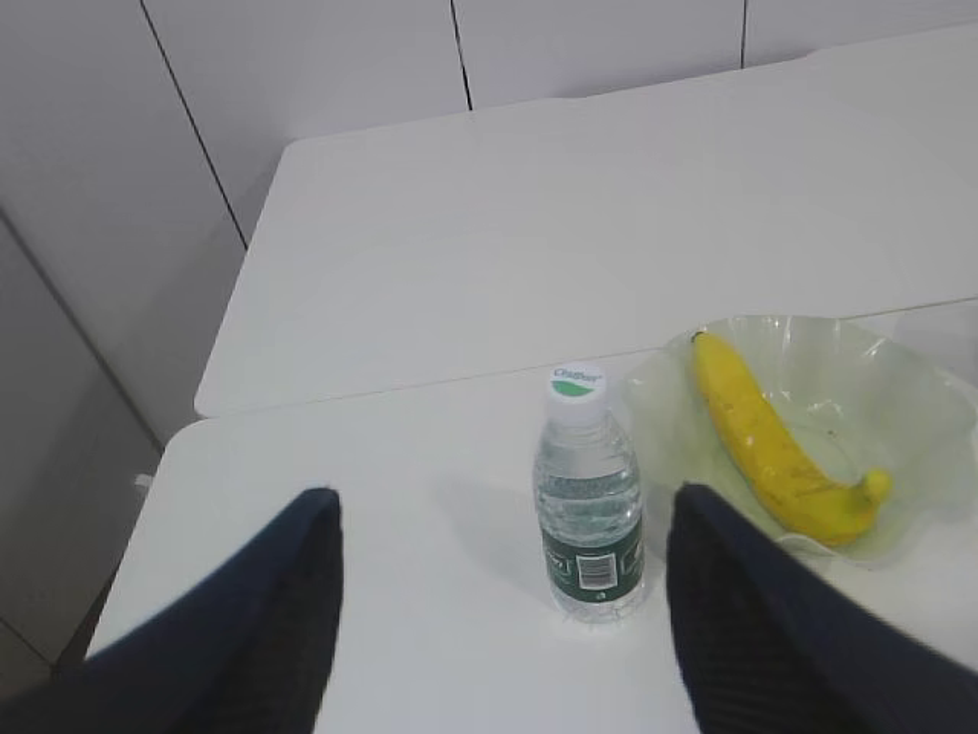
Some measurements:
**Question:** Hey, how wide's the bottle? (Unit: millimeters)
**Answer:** around 58 mm

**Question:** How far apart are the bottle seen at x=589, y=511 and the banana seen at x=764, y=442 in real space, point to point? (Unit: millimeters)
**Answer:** around 169 mm

